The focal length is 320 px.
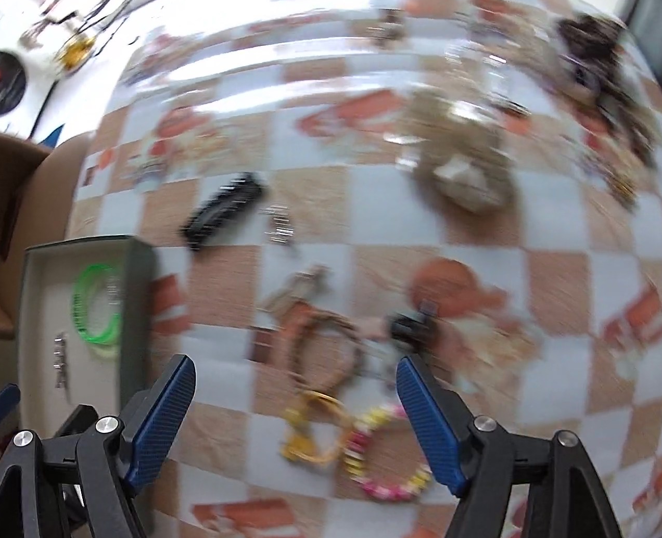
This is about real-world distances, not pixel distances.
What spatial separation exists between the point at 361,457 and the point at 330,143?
23.8 cm

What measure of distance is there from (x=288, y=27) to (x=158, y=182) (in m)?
0.224

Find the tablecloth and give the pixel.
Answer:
[564, 390]

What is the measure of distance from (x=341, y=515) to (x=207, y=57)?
46.9cm

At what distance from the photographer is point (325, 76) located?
0.856ft

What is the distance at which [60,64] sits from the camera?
1333 millimetres

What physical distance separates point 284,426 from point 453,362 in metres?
0.127

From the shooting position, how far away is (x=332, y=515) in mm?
190

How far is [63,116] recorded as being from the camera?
1.224 m

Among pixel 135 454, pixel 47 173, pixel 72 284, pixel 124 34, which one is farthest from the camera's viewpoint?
pixel 124 34

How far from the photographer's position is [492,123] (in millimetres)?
191

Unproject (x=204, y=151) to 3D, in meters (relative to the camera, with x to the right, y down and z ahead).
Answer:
(-0.114, -0.111, 0.267)

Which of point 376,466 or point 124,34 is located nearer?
point 376,466

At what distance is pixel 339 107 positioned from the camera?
9.92 inches

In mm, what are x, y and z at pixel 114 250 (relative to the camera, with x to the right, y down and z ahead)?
(-199, -19, 249)

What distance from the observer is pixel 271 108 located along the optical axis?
0.263 meters

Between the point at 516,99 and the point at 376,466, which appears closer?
the point at 376,466

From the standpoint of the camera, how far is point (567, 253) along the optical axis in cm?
20.0
